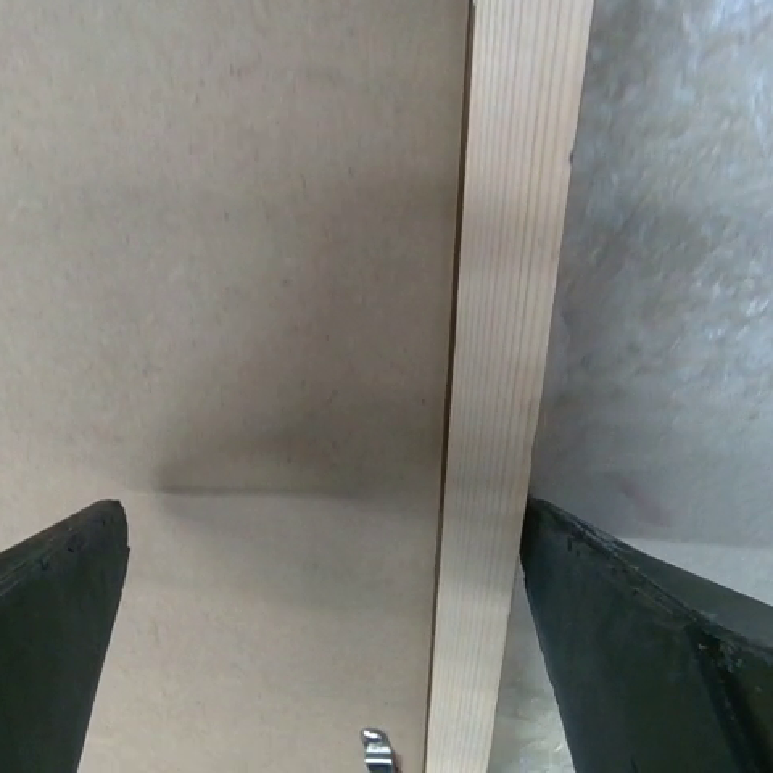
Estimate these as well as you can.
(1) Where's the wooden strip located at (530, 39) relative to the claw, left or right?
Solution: Right
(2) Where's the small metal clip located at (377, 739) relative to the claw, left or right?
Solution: Right
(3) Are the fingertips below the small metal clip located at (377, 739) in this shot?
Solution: No
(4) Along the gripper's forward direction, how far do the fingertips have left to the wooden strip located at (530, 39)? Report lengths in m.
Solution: 0.025 metres
